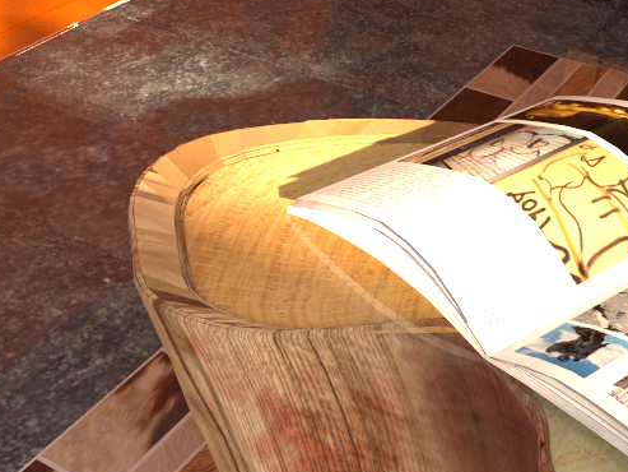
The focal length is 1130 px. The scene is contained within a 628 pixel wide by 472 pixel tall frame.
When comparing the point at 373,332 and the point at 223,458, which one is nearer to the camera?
the point at 223,458

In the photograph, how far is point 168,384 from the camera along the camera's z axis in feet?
2.31

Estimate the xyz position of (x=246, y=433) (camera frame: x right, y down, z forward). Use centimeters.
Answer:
(-4, 12, 67)

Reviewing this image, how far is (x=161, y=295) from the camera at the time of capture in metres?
0.78

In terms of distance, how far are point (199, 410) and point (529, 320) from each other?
23 cm

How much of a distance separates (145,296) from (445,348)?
21 centimetres

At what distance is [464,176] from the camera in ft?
2.75

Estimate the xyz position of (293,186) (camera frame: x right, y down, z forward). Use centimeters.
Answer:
(-2, -4, 90)

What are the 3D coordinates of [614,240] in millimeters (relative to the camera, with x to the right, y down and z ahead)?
(217, 3, 826)

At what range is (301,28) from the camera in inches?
45.5

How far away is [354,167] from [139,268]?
0.22 meters

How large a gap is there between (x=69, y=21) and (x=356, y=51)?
5.33ft

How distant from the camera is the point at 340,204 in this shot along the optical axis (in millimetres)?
817

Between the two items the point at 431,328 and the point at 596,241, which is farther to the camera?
the point at 596,241

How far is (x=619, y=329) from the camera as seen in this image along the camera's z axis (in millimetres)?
742

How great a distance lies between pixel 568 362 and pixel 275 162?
32 centimetres

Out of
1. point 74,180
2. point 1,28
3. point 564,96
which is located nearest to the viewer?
point 74,180

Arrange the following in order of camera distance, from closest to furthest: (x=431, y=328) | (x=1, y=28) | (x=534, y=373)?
(x=534, y=373)
(x=431, y=328)
(x=1, y=28)

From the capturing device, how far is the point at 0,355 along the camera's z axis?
0.72m

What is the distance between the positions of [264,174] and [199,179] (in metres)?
0.05

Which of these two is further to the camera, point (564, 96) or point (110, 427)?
point (564, 96)

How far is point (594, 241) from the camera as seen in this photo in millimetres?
817

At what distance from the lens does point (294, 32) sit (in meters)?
1.15
